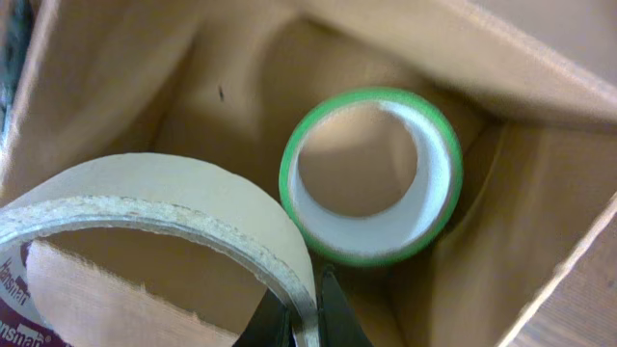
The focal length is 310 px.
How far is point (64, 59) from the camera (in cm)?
10.5
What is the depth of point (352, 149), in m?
0.20
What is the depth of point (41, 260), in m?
0.09
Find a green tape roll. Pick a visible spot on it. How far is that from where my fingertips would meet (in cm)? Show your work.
Where the fingertips would meet: pixel (305, 287), depth ≈ 9.5 cm
Green tape roll: pixel (373, 240), depth ≈ 18.2 cm
Forward = object depth - fingertip depth = 18.2 - 9.5 = 8.7 cm
Right of the fingertips ≈ 4.0 cm
Down from the fingertips ≈ 0.5 cm
Straight-line distance = √(forward² + right² + down²) = √(8.7² + 4.0² + 0.5²) = 9.6 cm
